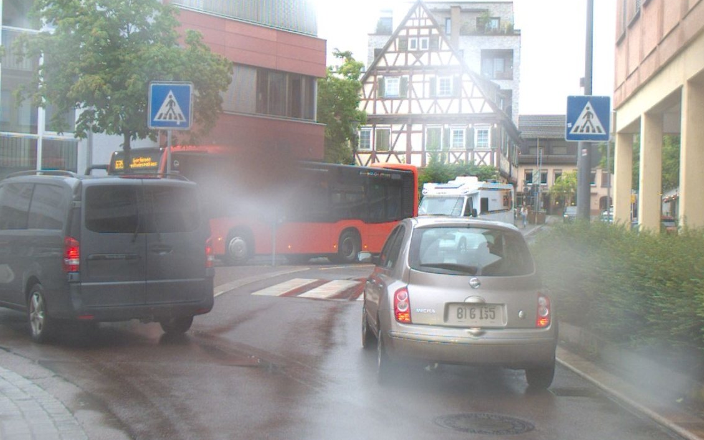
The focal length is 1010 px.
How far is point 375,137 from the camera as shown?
200 feet

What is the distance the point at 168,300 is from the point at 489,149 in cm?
4848

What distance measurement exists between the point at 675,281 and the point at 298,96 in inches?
1301

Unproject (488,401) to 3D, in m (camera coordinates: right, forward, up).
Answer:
(1.16, 8.54, -1.48)

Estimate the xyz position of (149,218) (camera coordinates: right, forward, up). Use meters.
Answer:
(-2.26, 11.29, 0.02)

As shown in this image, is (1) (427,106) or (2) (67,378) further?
(1) (427,106)

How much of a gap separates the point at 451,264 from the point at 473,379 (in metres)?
0.98

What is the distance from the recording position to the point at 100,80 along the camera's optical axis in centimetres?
1882

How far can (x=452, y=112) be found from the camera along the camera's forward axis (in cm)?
5916

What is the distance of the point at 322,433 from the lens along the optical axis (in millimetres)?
7056

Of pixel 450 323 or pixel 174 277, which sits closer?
pixel 450 323

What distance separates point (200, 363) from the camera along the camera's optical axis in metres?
10.3

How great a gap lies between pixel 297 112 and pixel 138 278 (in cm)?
2990

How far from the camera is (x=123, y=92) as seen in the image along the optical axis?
63.8 feet

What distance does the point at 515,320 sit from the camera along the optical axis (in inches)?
340

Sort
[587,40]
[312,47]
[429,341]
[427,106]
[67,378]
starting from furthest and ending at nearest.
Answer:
1. [427,106]
2. [312,47]
3. [587,40]
4. [67,378]
5. [429,341]

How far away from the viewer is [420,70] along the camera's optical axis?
59867 mm

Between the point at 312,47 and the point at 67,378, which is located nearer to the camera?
the point at 67,378

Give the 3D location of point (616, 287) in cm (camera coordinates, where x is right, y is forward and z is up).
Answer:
(266, 1007, -65)

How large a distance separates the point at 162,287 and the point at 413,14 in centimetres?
5055

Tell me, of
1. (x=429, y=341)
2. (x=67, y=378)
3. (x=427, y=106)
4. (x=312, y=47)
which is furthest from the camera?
(x=427, y=106)

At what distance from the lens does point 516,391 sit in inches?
342

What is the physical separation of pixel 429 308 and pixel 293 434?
213 centimetres
